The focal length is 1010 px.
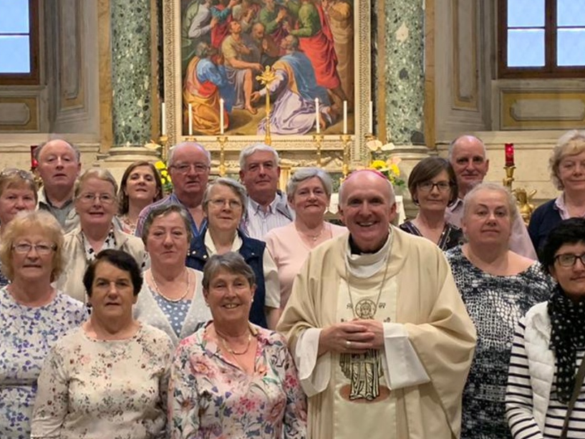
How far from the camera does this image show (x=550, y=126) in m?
11.6

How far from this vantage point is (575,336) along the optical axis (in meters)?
3.18

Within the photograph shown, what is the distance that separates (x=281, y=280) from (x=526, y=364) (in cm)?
127

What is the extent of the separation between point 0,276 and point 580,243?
241 cm

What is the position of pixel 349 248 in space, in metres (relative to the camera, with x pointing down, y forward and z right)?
(0.10, 3.54, 0.20)

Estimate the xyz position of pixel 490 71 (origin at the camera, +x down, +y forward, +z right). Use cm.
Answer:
(-172, 1177, 231)

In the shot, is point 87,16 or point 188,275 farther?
point 87,16

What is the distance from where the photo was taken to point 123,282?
3.31m

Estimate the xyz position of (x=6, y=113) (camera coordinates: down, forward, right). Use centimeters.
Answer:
(-122, 1165, -330)

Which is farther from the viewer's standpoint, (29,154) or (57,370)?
(29,154)

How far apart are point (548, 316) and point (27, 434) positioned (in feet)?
5.96

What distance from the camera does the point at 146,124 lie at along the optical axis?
10230mm

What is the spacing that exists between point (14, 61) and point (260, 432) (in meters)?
9.33

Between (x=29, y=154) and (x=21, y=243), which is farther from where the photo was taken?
(x=29, y=154)

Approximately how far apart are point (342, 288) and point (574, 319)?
790 millimetres

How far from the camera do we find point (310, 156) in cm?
1049

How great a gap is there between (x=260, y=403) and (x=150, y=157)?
22.2ft

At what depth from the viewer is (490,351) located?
355 centimetres

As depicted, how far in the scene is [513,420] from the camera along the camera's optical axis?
10.6 feet

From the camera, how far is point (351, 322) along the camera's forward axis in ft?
10.9

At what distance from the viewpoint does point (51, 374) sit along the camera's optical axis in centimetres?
330
